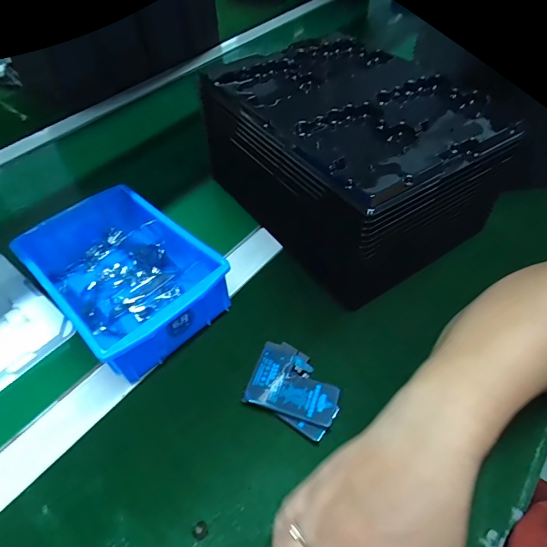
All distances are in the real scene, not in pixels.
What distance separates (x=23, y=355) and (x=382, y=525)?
34.4cm

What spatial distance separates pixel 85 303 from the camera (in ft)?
1.341

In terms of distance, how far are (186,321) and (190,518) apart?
154 millimetres

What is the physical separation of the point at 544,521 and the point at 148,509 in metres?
0.269

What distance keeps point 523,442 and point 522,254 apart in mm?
329

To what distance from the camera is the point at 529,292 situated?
0.964 feet

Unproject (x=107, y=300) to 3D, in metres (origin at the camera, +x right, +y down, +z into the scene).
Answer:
(-0.170, 0.028, 0.409)

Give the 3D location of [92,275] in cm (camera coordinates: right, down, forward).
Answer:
(-19.9, 0.3, 43.8)

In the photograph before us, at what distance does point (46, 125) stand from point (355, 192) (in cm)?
63.2

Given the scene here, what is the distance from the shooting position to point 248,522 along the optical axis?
284 mm

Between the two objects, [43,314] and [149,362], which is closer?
[149,362]

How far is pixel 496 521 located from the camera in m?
0.277

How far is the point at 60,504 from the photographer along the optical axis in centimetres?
29.8

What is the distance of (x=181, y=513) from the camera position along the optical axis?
0.292 m

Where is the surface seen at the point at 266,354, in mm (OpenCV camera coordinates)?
(-7, 74, 361)

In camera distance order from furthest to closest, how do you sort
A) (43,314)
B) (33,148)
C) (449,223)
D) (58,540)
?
(33,148), (449,223), (43,314), (58,540)

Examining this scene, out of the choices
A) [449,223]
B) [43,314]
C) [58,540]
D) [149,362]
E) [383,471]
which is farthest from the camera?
[449,223]

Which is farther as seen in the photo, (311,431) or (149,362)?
(149,362)

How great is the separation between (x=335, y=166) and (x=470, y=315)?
156 millimetres

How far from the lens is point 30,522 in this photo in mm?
289

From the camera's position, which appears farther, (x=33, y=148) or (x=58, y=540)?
(x=33, y=148)

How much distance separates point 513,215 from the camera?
1.599 ft

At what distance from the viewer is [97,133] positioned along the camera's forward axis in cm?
65.9
